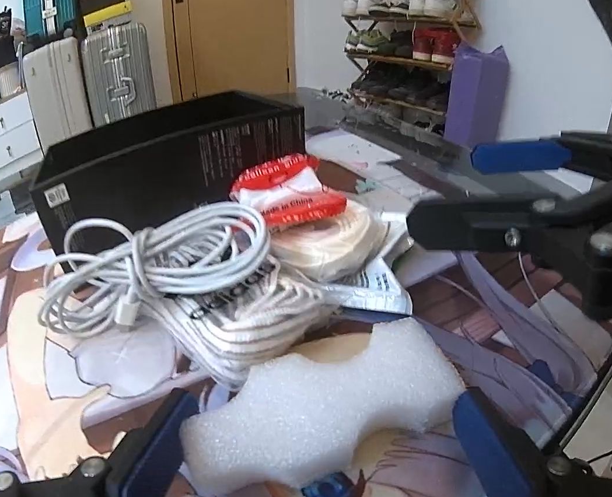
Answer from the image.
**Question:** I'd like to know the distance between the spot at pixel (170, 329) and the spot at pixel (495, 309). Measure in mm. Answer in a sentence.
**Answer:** The straight-line distance between the spot at pixel (170, 329) and the spot at pixel (495, 309) is 166 mm.

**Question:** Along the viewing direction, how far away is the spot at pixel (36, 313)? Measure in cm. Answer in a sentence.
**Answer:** From the viewpoint of this photo, the spot at pixel (36, 313) is 17.9 cm away.

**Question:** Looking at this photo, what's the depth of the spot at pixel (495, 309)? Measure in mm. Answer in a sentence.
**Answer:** From where the picture was taken, the spot at pixel (495, 309) is about 171 mm away.

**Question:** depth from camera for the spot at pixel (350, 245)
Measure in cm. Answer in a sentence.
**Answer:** Measured from the camera, the spot at pixel (350, 245) is 17.4 cm away.

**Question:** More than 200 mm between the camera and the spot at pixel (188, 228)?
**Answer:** no

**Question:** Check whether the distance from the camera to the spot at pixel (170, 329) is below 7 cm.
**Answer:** no

